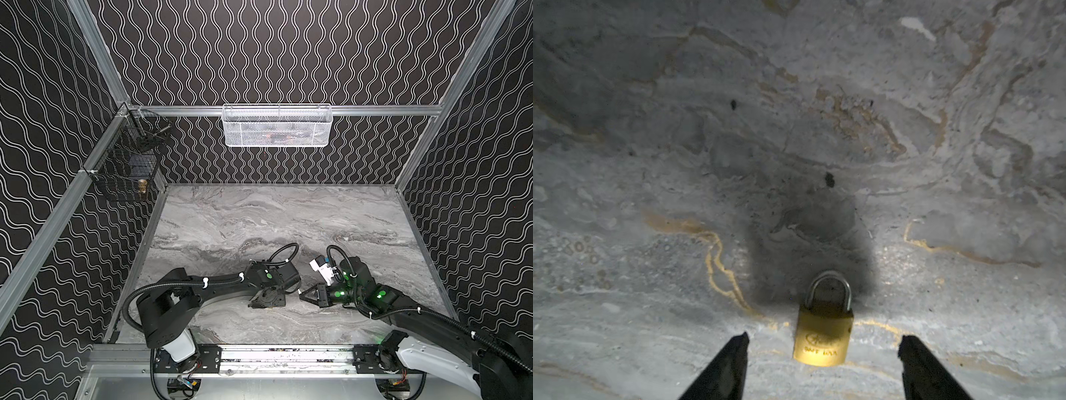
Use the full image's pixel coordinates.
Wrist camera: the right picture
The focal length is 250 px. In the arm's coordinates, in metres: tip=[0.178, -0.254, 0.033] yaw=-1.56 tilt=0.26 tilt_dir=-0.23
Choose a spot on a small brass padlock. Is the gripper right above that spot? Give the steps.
Small brass padlock: pixel (823, 339)
Going straight down, the gripper lands at: (821, 328)
Error right in the image ≈ 0.001 m
Error up in the image ≈ -0.006 m
Image right, in the arm's axes = (cos(yaw), sin(yaw)) = (cos(-1.56), sin(-1.56)) = (0.011, -1.000)
Image up, in the arm's axes = (-sin(yaw), cos(yaw)) = (1.000, 0.011)
Move = error right * image right + error up * image up = 0.001 * (0.011, -1.000) + (-0.006) * (1.000, 0.011) = (-0.006, -0.001) m
Goal = tip + move = (0.178, -0.254) + (-0.006, -0.001) = (0.172, -0.255) m
Distance to move = sqrt((-0.006)^2 + (-0.001)^2) = 0.006 m
Lined up (within 0.02 m)? 0.006 < 0.02, so yes
